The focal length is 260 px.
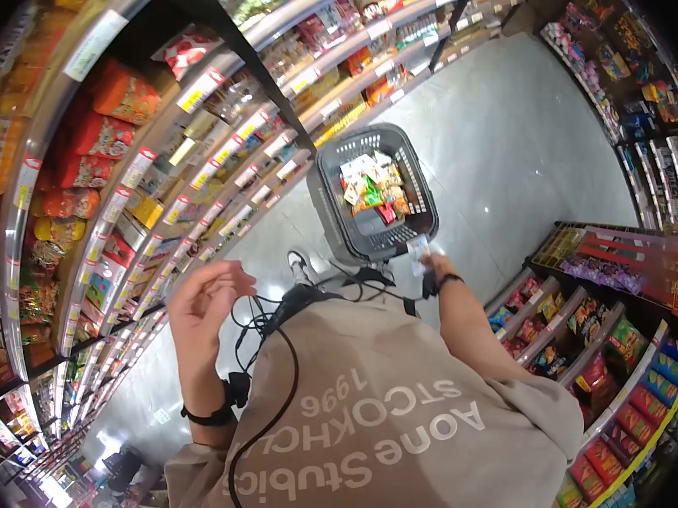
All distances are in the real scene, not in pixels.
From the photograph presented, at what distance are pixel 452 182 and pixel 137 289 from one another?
69.71 inches

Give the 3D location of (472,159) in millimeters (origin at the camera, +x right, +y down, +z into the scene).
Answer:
(830, -584, 1389)

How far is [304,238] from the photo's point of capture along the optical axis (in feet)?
4.790

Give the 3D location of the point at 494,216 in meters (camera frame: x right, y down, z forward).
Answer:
(0.984, -0.238, 1.428)

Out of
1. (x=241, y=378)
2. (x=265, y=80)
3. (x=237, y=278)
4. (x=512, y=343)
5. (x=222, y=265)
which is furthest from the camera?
(x=512, y=343)

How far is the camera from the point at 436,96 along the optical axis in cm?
130.8

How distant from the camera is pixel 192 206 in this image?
0.786 meters

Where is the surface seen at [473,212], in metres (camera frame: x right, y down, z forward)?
(0.830, -0.260, 1.447)

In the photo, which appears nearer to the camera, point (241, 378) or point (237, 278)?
point (237, 278)

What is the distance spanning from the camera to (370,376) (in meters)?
0.271

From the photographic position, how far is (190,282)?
22.2 cm

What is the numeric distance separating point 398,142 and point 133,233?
1.043 m

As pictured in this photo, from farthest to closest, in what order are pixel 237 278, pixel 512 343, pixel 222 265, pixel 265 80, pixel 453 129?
pixel 453 129
pixel 512 343
pixel 265 80
pixel 237 278
pixel 222 265

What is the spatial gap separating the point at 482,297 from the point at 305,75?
58.98 inches

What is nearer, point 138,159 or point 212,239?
point 138,159

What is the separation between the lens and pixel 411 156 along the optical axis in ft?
3.208

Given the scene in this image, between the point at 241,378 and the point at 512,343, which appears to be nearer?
the point at 241,378

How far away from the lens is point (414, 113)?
1351 mm

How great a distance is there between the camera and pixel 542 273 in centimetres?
121.5

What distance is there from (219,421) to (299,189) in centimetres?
128.7

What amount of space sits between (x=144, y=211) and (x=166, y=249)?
272mm

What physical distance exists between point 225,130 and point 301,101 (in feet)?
1.179

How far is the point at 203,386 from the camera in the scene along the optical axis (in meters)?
0.248
